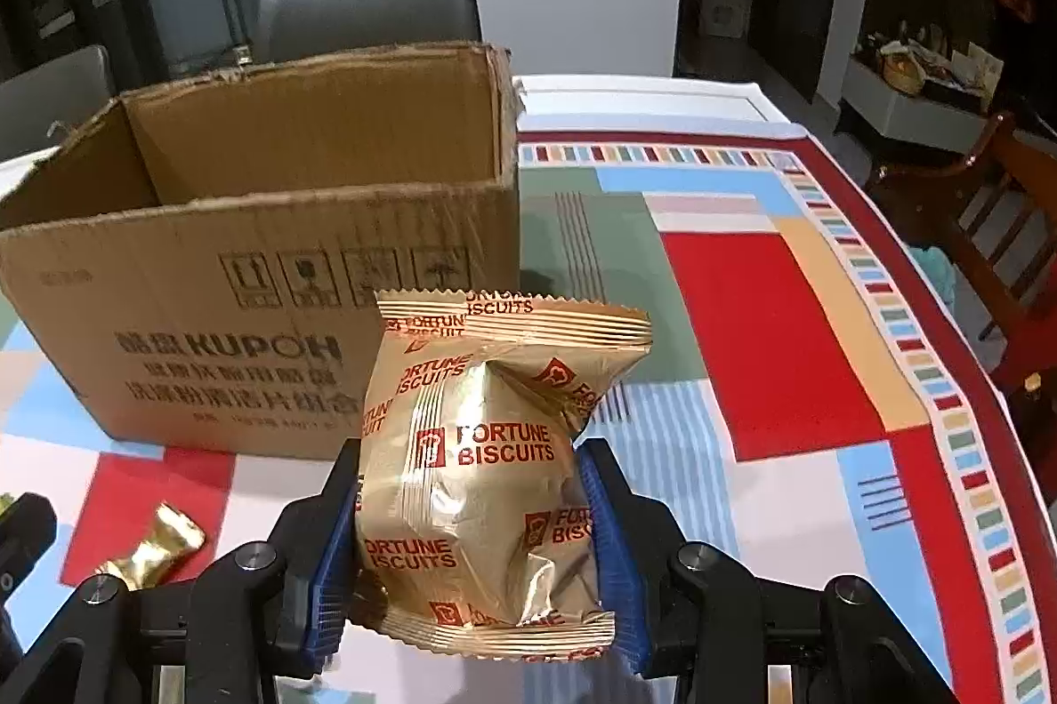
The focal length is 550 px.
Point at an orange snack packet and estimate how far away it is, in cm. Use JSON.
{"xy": [473, 516], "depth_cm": 8.6}
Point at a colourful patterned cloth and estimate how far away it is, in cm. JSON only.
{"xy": [814, 420], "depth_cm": 25.3}
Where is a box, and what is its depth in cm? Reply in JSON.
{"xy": [197, 256], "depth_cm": 16.3}
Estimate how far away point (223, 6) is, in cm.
126.3
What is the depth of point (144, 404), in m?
0.230
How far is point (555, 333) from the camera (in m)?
0.103
